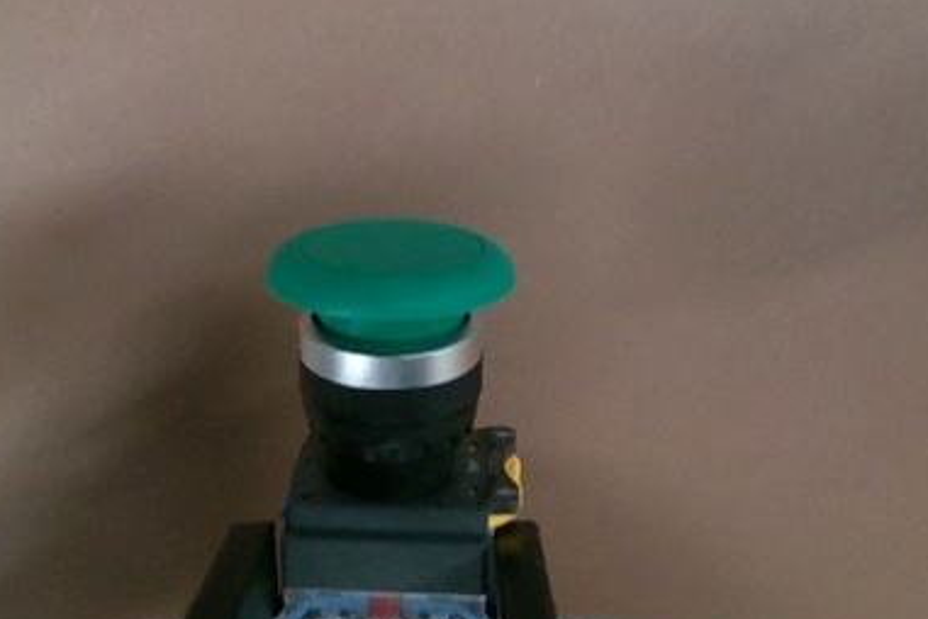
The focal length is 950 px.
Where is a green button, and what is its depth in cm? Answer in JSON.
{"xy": [386, 283], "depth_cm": 13.7}
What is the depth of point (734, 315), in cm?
31.0
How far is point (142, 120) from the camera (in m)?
0.302
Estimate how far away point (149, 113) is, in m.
0.301
